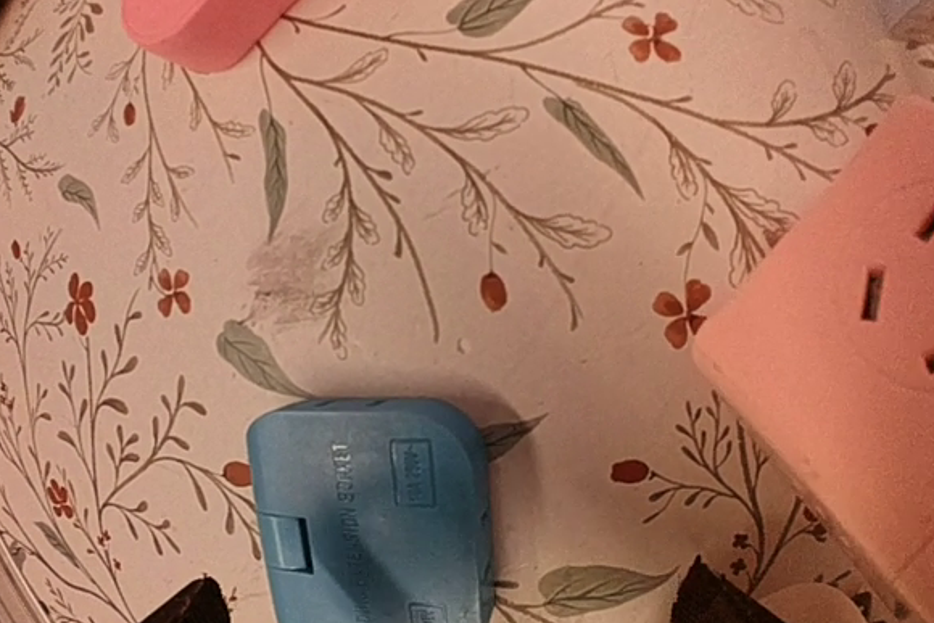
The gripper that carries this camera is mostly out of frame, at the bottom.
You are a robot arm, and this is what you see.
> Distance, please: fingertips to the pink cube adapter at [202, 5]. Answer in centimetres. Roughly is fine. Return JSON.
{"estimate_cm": 14}
